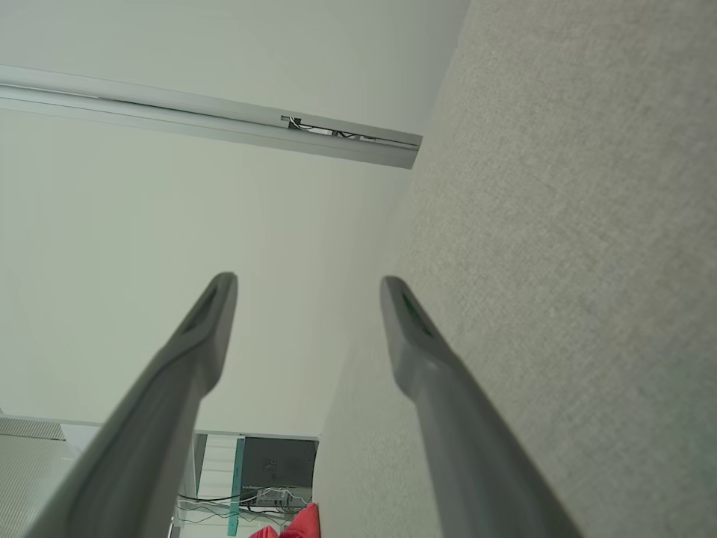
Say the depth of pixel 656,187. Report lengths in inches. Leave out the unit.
5.6
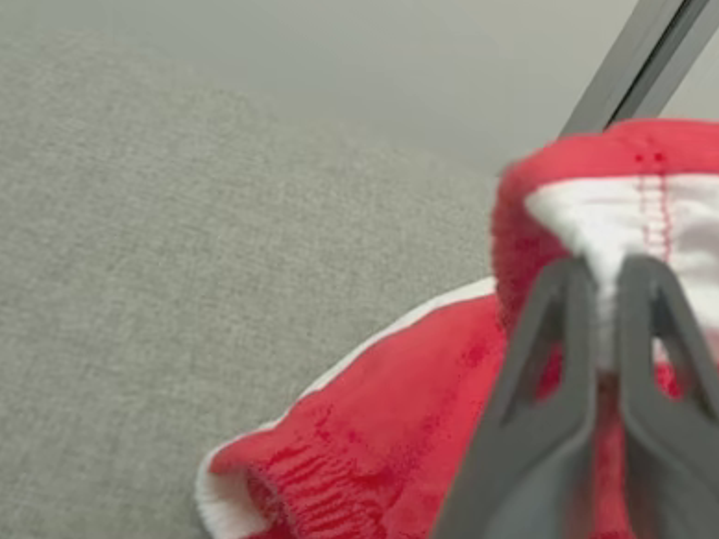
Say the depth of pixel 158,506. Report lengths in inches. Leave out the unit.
8.4
